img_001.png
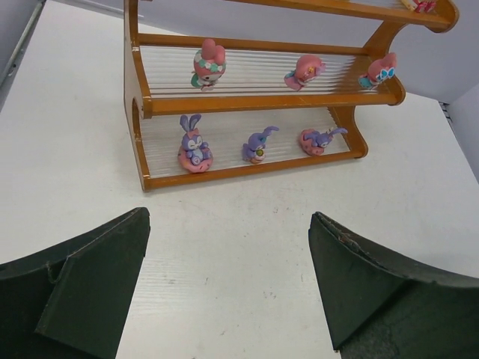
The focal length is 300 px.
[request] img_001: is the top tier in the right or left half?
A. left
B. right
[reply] B.
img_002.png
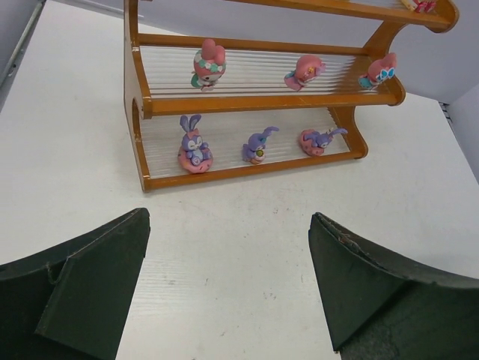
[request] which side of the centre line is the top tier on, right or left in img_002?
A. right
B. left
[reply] A.
